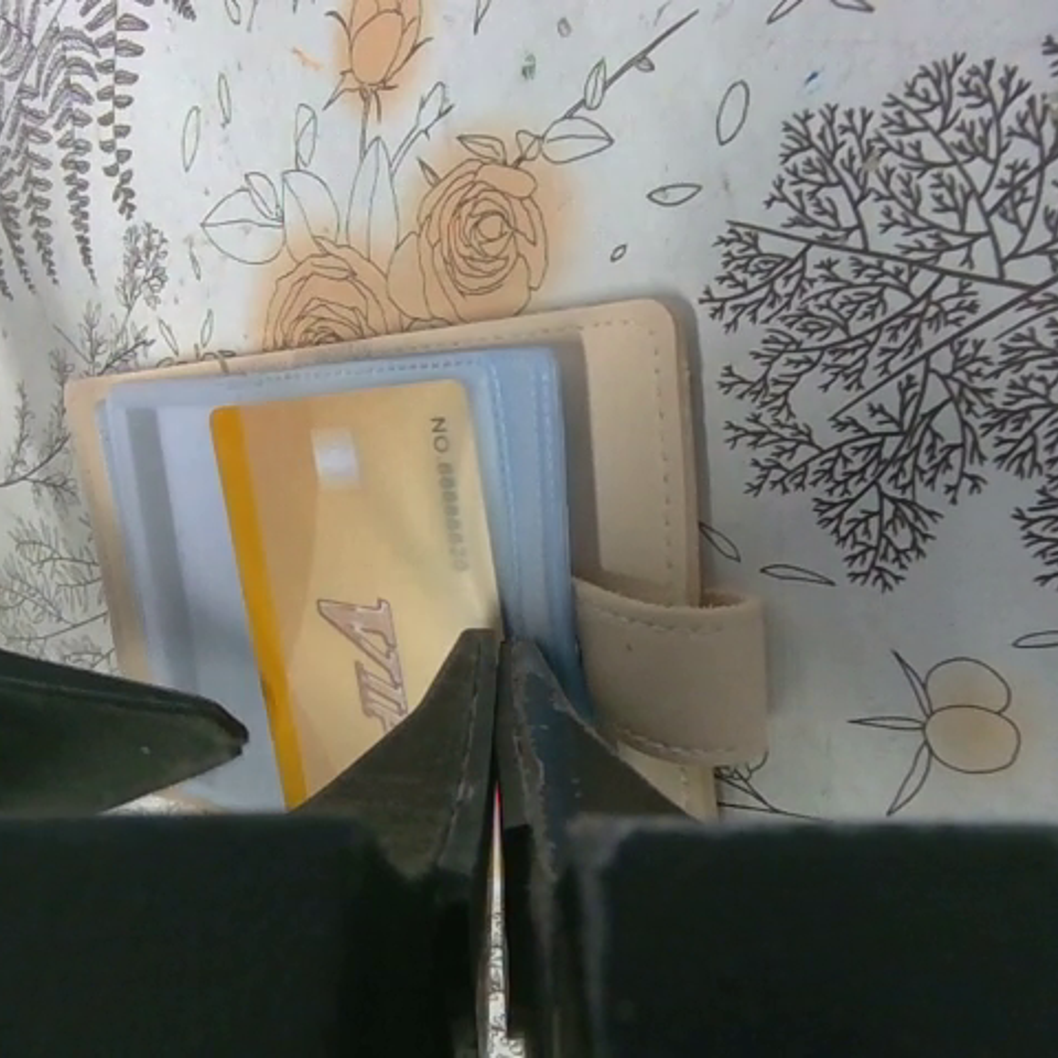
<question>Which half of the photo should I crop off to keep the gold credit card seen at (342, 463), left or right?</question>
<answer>right</answer>
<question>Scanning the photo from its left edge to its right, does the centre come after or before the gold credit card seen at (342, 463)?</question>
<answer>after</answer>
